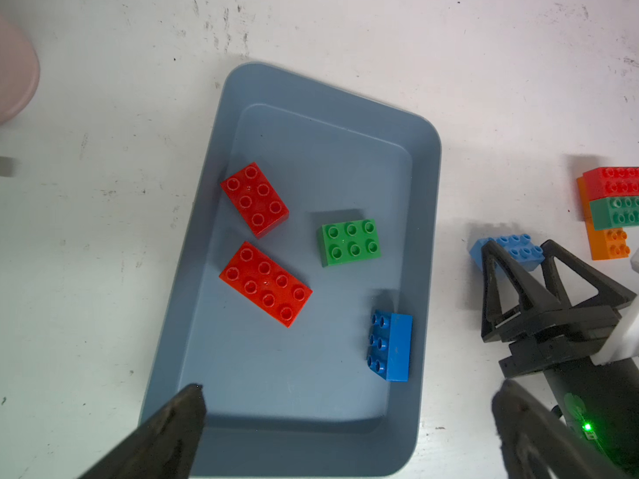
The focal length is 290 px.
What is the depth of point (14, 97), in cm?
20.7
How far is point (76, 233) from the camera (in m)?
0.212
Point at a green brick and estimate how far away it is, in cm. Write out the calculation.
Position in the image: (350, 241)
Opposite edges: (321, 246), (378, 237)
Size in the image = √((378 − 321)² + (246 − 237)²) = 58 px
Actual size ≈ 5.0 cm
Distance from the camera = focal length × actual size ÷ size in the image = 290 × 5.0 ÷ 58 = 25.0 cm
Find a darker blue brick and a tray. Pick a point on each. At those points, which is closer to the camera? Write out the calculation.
Darker blue brick: at (391, 352), depth ≈ 23.0 cm
Tray: at (429, 198), depth ≈ 27.1 cm
Compare the depths: 23.0 < 27.1
Closer to the camera: darker blue brick
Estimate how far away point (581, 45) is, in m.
0.407
